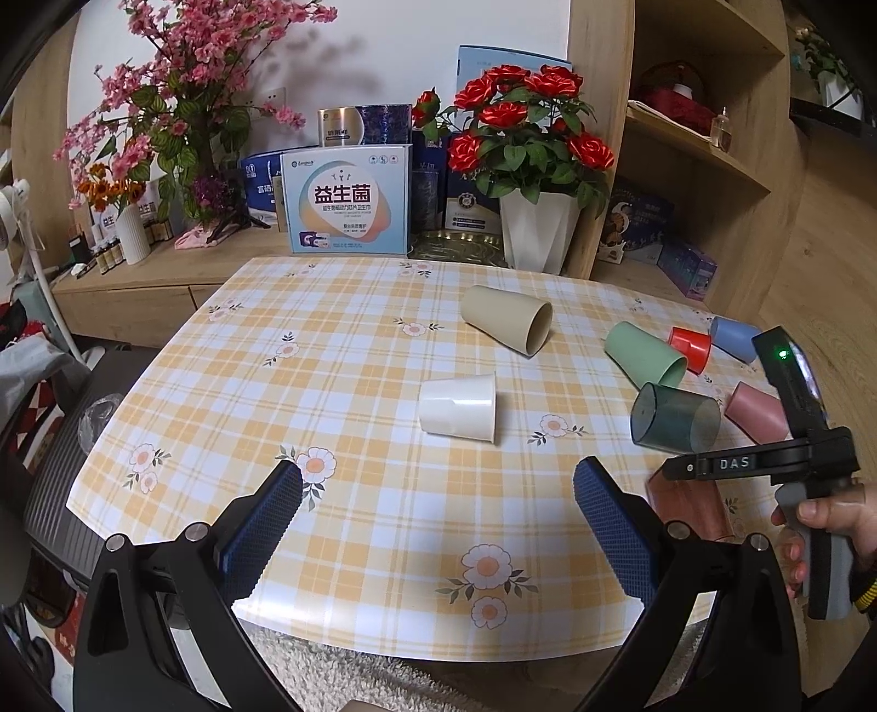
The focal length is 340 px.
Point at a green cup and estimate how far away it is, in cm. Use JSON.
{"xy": [644, 357], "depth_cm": 35.2}
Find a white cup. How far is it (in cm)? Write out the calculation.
Position in the image: (455, 406)
Opposite edges: (419, 408), (495, 408)
Apparent span = 495 - 419 = 76 px
True span: about 6.6 cm
Depth = focal length * true span / apparent span = 340 * 6.6 / 76 = 29.5 cm
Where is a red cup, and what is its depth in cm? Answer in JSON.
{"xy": [695, 344], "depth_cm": 38.9}
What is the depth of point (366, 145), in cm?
56.8
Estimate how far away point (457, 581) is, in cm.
21.4
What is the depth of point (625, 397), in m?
0.37
